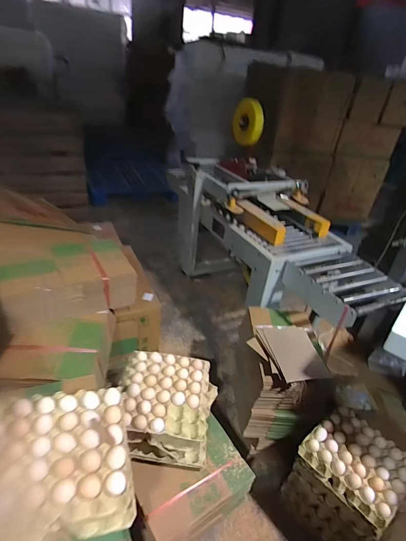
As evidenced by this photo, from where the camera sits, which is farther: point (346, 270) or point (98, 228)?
point (98, 228)

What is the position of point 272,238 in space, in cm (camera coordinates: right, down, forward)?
(32.4, -14.7, 154.0)

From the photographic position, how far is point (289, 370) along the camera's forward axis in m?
1.186

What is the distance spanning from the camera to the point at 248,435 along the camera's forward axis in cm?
133.0

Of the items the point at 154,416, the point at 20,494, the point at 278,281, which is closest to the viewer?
the point at 20,494

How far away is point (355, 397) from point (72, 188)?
71.95 inches

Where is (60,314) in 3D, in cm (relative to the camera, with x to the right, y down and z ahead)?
(-47.1, 14.7, 109.2)

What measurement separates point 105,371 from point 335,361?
140.9 cm

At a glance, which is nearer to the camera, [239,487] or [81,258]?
[239,487]

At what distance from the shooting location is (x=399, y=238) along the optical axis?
5.200 feet

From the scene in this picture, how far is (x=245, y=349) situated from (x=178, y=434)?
1.730ft

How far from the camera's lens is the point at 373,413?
1.453m

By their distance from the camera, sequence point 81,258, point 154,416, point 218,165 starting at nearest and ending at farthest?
point 154,416 → point 81,258 → point 218,165

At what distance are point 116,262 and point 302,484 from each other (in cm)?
102.9

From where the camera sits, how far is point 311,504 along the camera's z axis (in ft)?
3.719

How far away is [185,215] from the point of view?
197.2 cm

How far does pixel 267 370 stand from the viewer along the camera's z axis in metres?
1.213

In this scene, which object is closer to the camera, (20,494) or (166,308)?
(20,494)

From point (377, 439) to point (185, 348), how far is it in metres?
1.024

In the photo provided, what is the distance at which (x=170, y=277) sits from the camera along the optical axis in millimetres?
2432

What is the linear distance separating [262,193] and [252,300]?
1.919ft

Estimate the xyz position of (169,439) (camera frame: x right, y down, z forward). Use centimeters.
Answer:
(-10.1, 51.7, 100.7)

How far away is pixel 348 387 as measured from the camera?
4.968 ft
